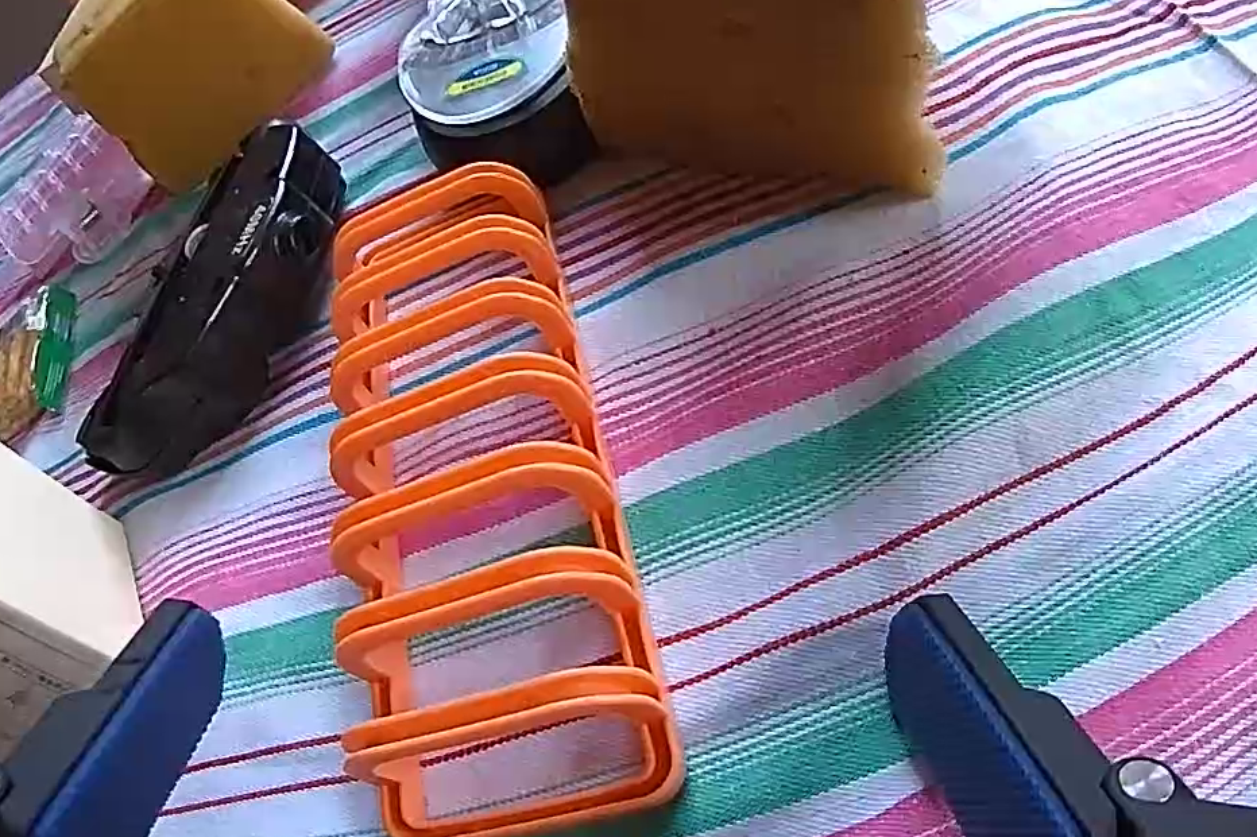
3D dist the orange rack at x=475, y=212 to the sponge at x=176, y=47 (cm) = 14
required jaw opening for the orange rack (cm) = 5
proximity winner the sponge at x=176, y=47 vs the orange rack = orange rack
